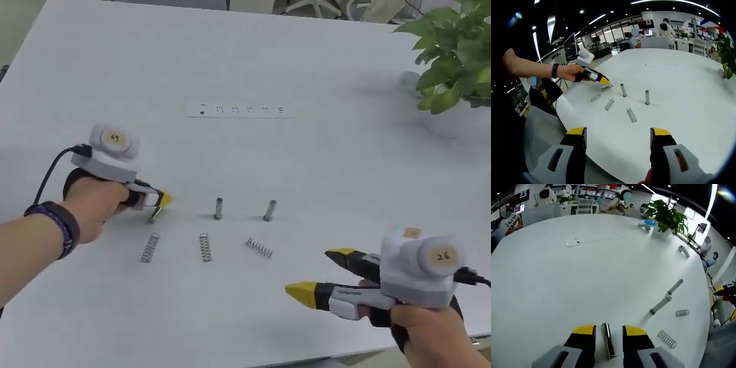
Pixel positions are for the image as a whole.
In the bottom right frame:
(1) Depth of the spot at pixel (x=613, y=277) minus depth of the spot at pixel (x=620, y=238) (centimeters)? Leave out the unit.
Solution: -19.6
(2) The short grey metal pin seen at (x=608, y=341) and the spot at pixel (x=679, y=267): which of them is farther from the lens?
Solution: spot at pixel (x=679, y=267)
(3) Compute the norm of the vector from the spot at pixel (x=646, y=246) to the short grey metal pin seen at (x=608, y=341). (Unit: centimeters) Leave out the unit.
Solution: 43.9
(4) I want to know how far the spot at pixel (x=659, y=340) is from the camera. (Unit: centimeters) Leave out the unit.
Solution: 13.8
